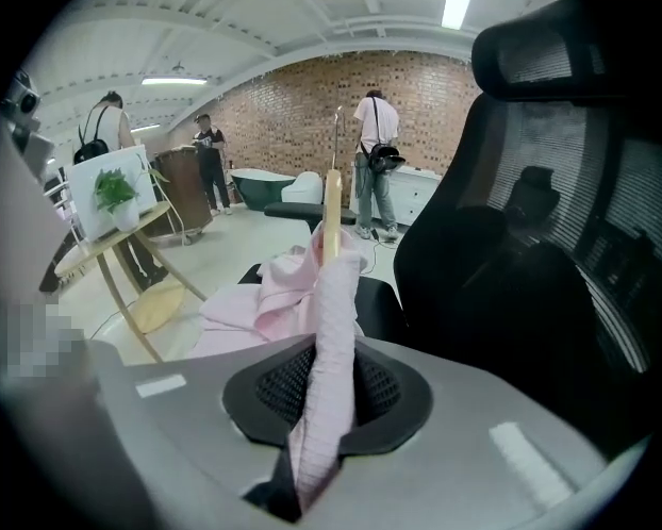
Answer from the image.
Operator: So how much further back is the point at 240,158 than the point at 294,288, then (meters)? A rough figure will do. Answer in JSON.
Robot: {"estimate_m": 2.4}
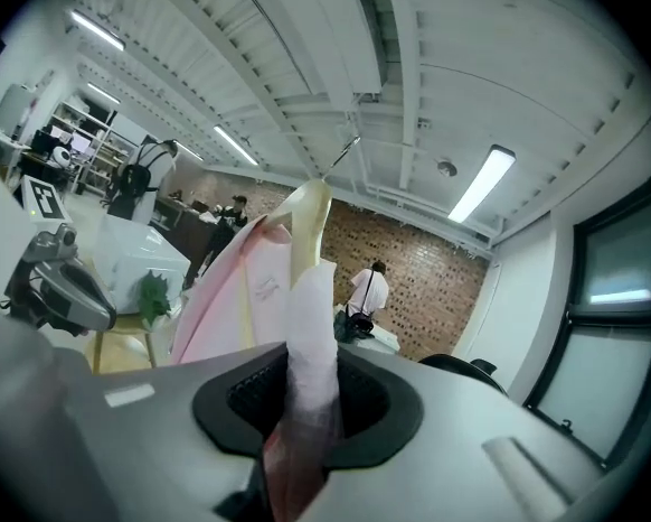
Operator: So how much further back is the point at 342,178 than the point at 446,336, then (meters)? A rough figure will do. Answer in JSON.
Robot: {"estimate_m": 1.0}
